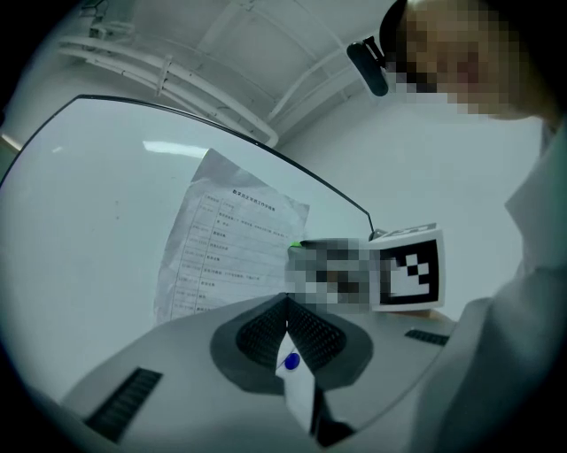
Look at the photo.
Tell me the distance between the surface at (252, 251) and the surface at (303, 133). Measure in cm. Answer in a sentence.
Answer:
The surface at (303, 133) lies at a distance from the surface at (252, 251) of about 213.2cm.
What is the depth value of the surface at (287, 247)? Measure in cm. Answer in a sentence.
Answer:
Measured from the camera, the surface at (287, 247) is 22.4cm away.
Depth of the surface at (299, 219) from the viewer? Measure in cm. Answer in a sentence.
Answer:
The surface at (299, 219) has a depth from the camera of 26.2cm.
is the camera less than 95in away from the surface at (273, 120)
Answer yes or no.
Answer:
Yes.
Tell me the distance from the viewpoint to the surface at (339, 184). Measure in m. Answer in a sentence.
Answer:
The surface at (339, 184) appears at a camera distance of 1.048m.
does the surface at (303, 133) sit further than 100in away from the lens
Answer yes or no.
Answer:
No.
